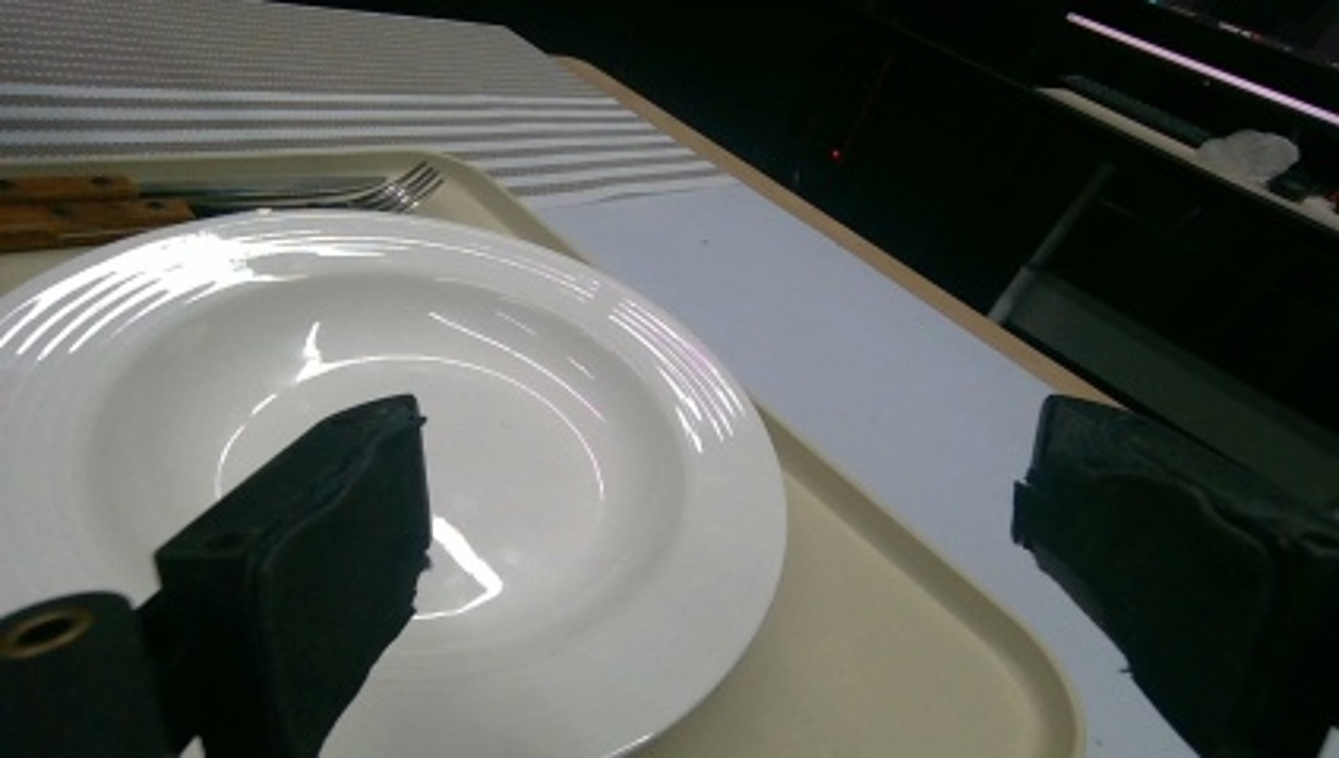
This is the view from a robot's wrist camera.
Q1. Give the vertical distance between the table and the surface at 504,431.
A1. Roughly 0.0 centimeters

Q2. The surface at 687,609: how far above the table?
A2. Roughly 2.6 centimeters

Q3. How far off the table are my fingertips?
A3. Roughly 9.6 centimeters

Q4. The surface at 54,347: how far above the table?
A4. Roughly 2.3 centimeters

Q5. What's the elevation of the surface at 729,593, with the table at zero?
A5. Roughly 2.9 centimeters

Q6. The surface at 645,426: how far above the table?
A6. Roughly 1.8 centimeters

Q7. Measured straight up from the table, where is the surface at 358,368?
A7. Roughly 0.0 centimeters

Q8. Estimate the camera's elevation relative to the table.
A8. Roughly 15.9 centimeters

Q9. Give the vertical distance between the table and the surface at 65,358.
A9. Roughly 2.1 centimeters

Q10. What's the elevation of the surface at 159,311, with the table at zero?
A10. Roughly 2.1 centimeters

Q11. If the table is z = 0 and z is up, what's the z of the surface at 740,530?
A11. Roughly 2.9 centimeters

